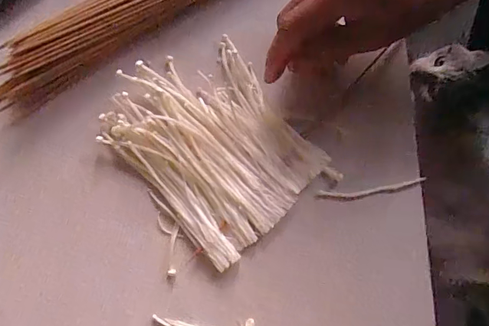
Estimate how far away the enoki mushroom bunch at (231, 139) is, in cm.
29.7
